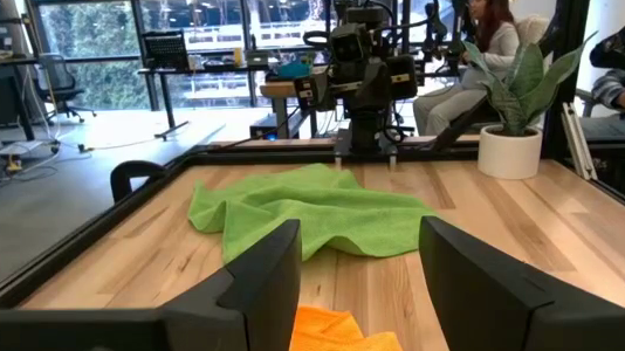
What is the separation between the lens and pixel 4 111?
388.3 cm

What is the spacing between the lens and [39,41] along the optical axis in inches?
167.96

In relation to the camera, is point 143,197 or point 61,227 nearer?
point 143,197

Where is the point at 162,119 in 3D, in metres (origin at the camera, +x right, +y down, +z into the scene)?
(-1.768, -0.655, 4.491)

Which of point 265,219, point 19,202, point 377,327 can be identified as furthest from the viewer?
point 19,202

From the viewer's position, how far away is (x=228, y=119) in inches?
163.21

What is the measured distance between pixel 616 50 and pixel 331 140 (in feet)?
2.947

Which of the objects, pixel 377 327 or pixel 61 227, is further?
pixel 61 227

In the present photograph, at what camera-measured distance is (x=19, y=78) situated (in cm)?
398.9

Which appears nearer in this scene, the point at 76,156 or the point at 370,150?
the point at 370,150

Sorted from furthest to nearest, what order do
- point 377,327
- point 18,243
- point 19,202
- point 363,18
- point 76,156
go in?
point 76,156 > point 19,202 > point 18,243 > point 363,18 > point 377,327

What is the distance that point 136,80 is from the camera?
429.3 centimetres

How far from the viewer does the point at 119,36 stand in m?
4.162

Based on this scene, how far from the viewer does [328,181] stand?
642 mm

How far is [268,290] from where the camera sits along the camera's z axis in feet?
0.227

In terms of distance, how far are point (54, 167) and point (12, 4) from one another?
5.961 feet

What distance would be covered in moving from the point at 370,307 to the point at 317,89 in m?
0.336

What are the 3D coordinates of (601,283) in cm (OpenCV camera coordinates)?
(28.7, 10.8, 36.6)

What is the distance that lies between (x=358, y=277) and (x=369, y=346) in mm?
103

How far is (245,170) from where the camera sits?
75.2 cm

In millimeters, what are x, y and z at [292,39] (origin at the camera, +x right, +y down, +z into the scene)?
(-209, -1404, 3883)

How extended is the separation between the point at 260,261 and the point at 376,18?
0.607 meters

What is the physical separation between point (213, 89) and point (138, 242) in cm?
384.9
